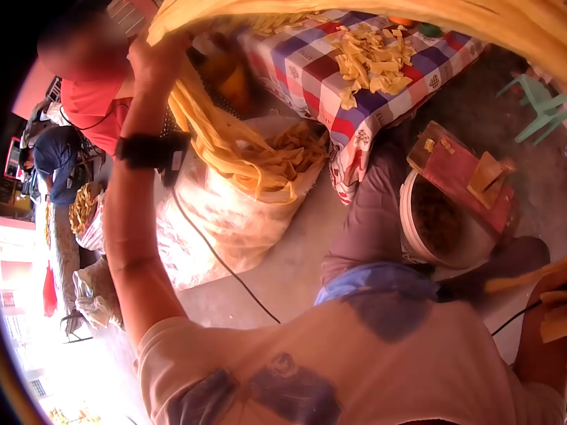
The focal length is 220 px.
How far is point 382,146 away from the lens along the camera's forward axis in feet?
1.746

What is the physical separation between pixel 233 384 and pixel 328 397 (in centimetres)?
7.3

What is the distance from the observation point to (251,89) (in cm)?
88.8

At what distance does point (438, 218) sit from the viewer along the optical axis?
2.026ft

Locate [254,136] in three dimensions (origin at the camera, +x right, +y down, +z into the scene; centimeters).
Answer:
(-7.3, -17.8, 48.9)

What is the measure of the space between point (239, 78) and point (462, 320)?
108.1 centimetres

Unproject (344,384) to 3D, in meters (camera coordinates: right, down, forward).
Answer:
(0.041, 0.136, 0.128)

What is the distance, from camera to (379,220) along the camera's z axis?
0.492 m

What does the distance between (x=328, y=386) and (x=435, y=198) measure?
29.46 inches

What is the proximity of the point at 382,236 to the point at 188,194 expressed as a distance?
61.0 centimetres

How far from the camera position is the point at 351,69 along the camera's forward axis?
0.416m

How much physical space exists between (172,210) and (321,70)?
69.3 cm

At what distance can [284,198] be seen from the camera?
1.992 feet

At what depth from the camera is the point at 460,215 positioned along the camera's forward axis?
590mm

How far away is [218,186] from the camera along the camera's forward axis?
1.866ft

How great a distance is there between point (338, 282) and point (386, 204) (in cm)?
22.9

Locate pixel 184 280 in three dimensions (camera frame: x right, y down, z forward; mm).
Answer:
(-430, 271, 825)

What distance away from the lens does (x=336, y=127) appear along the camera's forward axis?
1.808 feet
